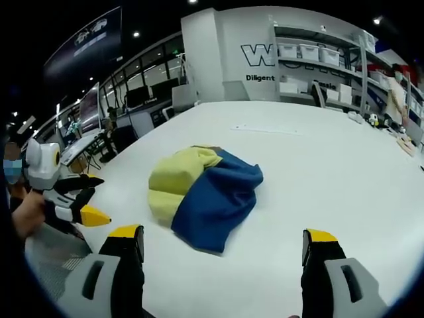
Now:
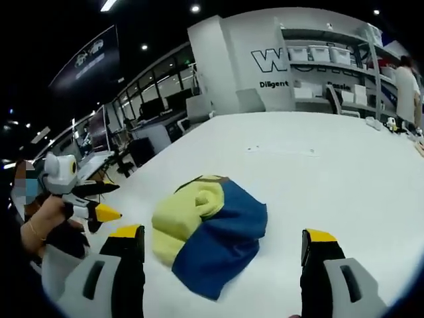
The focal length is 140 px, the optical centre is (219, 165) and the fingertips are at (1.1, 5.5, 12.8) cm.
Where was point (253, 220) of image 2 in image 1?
[249, 172]
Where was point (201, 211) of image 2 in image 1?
[204, 159]
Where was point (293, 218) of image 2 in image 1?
[283, 179]
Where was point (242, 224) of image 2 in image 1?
[241, 173]
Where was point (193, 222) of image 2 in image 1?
[195, 171]
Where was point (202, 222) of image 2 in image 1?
[204, 170]
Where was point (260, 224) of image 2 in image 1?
[257, 176]
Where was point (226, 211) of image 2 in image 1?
[225, 163]
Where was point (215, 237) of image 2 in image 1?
[216, 185]
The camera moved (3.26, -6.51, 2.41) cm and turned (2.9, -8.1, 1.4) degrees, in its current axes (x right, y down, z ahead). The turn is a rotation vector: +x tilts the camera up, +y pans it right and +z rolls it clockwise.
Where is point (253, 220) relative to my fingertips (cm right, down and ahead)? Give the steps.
In image 1: (249, 172)
Lens distortion: too large to triangulate
Estimated depth ~ 20.5 cm
Right of the camera ~ 5.3 cm
Down from the camera ~ 8.7 cm
Offset = (right, down, depth) - fingertips = (5.3, 8.7, 20.5) - (1.1, 5.5, 12.8) = (4.2, 3.2, 7.7) cm
If I closed now, would that point be between the fingertips? no
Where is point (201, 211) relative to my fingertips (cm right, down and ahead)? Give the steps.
In image 1: (204, 159)
Lens distortion: small
With the camera's turn undone = (204, 159) rotated by (-2.9, 8.1, -1.4) degrees = (224, 166)
Disparity in y = 166 - 211 = -45 px
Pixels from centre = 166 - 165 = 1 px
Depth = (focal length * move down - pixels from centre * move ahead) / disparity = (140 * (-6.51) - 1 * 2.41) / (-45) = (-911.4 - 2.41) / (-45) = -913.81 / (-45) = 20.3 cm
Right of the camera ~ -2.8 cm
Down from the camera ~ 6.9 cm
Offset = (right, down, depth) - fingertips = (-2.8, 6.9, 20.3) - (1.1, 5.5, 12.8) = (-3.9, 1.4, 7.5) cm
If I closed now, would that point be between the fingertips? no
